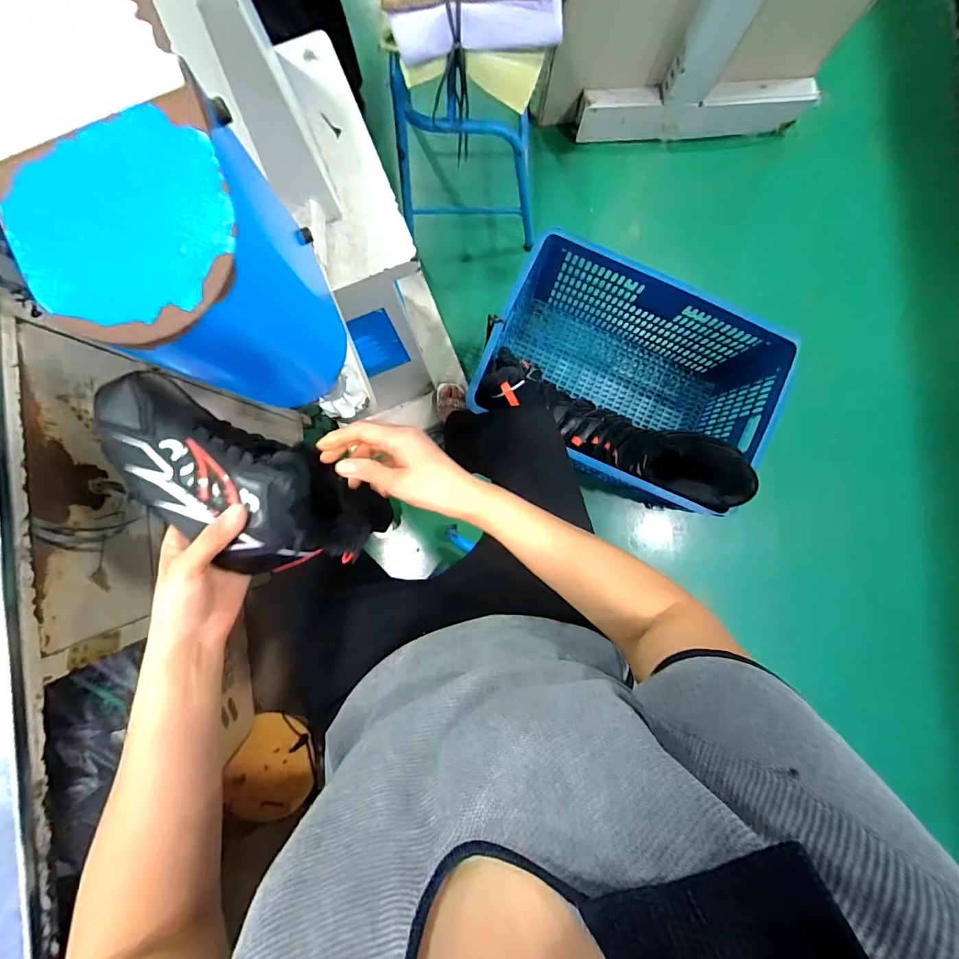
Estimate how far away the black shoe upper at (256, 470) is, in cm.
38.3
